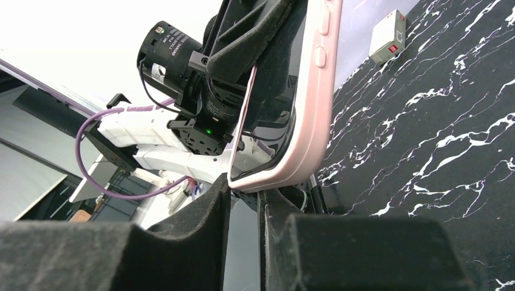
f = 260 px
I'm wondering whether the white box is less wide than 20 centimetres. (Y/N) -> Y
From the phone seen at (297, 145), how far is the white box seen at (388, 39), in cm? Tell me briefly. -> Roughly 51.9 centimetres in a straight line.
